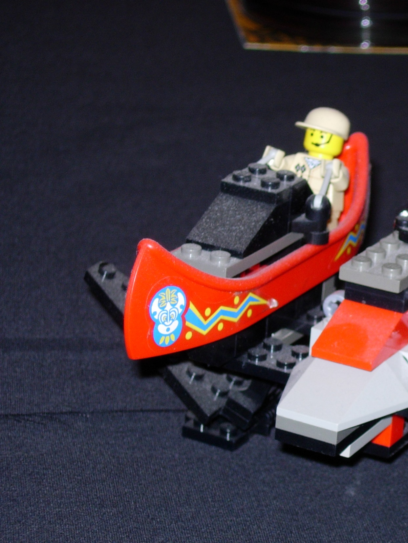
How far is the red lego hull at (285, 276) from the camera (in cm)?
57.1
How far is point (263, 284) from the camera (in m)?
0.557
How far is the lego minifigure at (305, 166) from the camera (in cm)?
59.8
